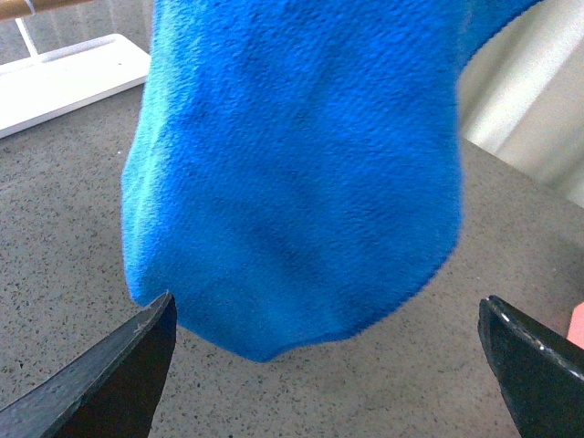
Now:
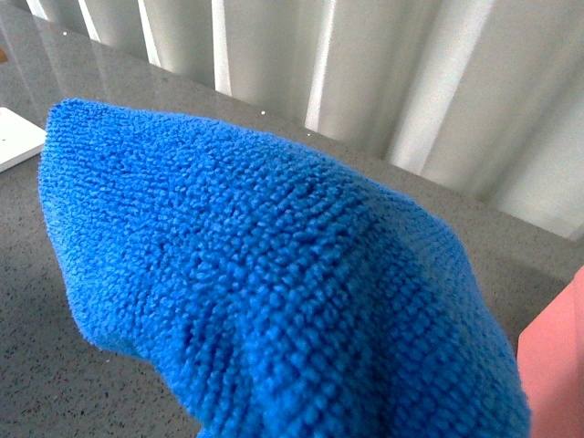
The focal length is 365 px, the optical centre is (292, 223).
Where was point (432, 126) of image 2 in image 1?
[519, 107]
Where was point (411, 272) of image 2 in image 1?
moved
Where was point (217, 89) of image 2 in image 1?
hidden
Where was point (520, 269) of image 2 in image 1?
[581, 254]
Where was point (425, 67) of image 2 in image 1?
[526, 49]
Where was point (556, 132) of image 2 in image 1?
out of view
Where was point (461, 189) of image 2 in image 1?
[530, 174]
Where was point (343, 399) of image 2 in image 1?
on the gripper
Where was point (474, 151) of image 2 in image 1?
[554, 139]
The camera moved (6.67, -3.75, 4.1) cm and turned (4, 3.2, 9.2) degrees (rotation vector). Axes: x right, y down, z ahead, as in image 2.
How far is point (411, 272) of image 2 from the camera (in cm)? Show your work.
Match in image 1: it moved, so can't triangulate
Depth: about 7.2 cm
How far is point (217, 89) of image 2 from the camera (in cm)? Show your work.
Match in image 1: hidden, so can't triangulate
Depth: about 59.0 cm
